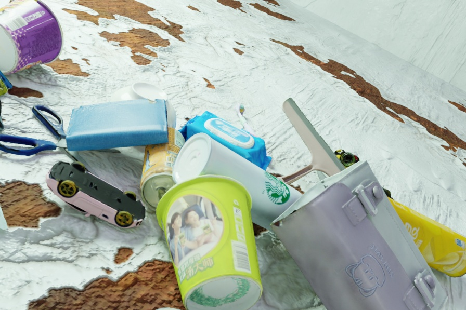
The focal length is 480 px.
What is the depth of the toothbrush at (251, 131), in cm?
89.6
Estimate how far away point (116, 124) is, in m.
0.630
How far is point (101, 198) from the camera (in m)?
0.537
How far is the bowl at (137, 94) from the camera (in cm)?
74.9
